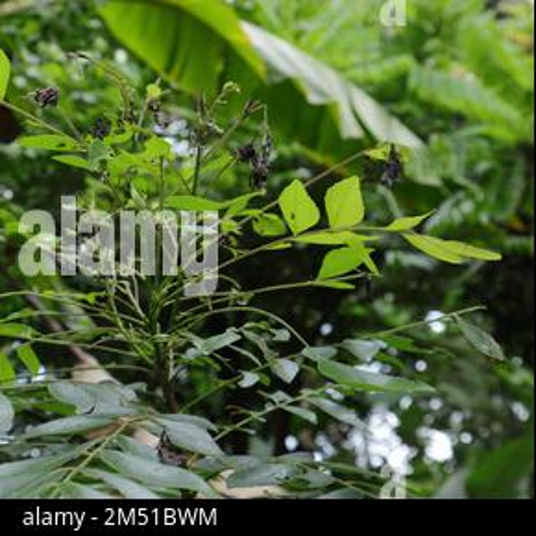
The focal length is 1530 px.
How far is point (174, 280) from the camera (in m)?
1.126
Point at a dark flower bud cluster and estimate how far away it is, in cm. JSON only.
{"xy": [257, 161], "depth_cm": 110.3}
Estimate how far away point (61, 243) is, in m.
1.164
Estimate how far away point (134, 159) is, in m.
1.026
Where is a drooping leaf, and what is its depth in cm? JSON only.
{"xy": [370, 379], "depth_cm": 102.5}
